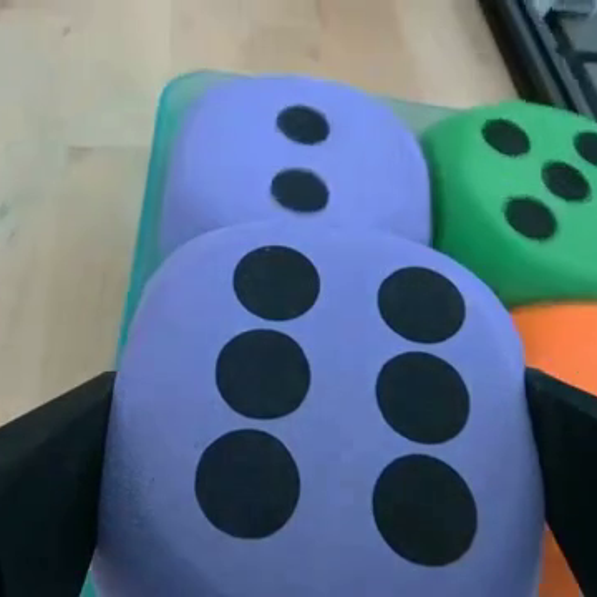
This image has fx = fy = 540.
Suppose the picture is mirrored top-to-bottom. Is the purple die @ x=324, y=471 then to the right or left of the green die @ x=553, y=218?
Left
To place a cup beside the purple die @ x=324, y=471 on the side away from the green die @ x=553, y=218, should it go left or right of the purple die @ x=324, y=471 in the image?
Left
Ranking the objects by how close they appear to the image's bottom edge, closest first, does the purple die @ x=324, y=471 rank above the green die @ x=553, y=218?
Yes
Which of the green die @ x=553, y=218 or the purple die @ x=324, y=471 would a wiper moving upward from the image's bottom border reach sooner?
The purple die
